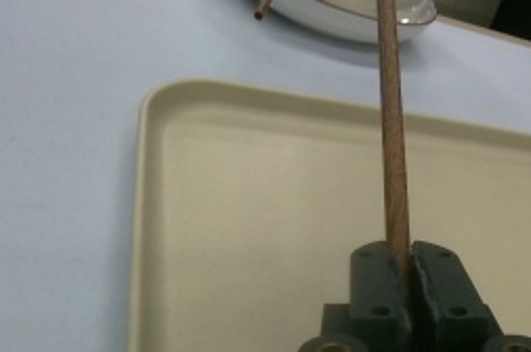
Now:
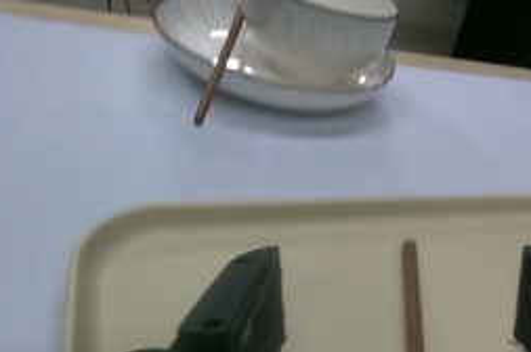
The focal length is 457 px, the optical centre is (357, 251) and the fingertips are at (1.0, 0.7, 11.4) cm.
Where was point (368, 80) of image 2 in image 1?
[410, 21]
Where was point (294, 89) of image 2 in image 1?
[344, 10]
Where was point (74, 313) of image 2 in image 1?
[144, 155]
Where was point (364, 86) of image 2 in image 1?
[408, 20]
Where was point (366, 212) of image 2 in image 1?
[402, 125]
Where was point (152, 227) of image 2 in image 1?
[208, 101]
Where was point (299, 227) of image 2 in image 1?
[341, 126]
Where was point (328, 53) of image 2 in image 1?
out of view
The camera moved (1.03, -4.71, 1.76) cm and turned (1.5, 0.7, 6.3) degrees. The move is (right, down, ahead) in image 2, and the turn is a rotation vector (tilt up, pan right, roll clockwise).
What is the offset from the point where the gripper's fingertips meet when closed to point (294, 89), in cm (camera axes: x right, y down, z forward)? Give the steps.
Match in image 1: (344, 10)
Lens distortion: small
Corrected for the turn = (344, 10) rotated by (-1.5, -0.7, -6.3) degrees = (313, 28)
Parallax in y = 28 − 89 = -61 px
Pixels from centre = 28 − 251 = -223 px
Depth = (focal length × move down − pixels from centre × move ahead) ÷ parallax = (457 × (-4.71) − (-223) × 1.76) ÷ (-61) = (-2152.47 − (-392.48)) ÷ (-61) = -1759.99 ÷ (-61) = 28.9 cm
Right of the camera ≈ -4.0 cm
Down from the camera ≈ -10.4 cm
From the fingertips = (right, down, depth) − fingertips = (-4.0, -10.4, 28.9) − (1.0, 0.7, 11.4) = (-5.0, -11.1, 17.5) cm
Would closing now pinch that exact spot? no
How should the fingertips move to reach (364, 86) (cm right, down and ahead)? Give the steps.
Match in image 1: (408, 20)
Lens distortion: small
Corrected for the turn = (408, 20) rotated by (-1.5, -0.7, -6.3) degrees = (377, 31)
Parallax in y = 31 − 86 = -55 px
Pixels from centre = 31 − 251 = -220 px
Depth = (focal length × move down − pixels from centre × move ahead) ÷ parallax = (457 × (-4.71) − (-220) × 1.76) ÷ (-55) = (-2152.47 − (-387.2)) ÷ (-55) = -1765.27 ÷ (-55) = 32.1 cm
Right of the camera = (x − centre x) × depth ÷ focal length = (364 − 357) × 32.1 ÷ 457 = 0.5 cm
Down from the camera = (y − centre y) × depth ÷ focal length = (86 − 251) × 32.1 ÷ 457 = -11.6 cm
From the fingertips = (right, down, depth) − fingertips = (0.5, -11.6, 32.1) − (1.0, 0.7, 11.4) = (-0.5, -12.3, 20.7) cm
Would closing now pinch that exact spot? no
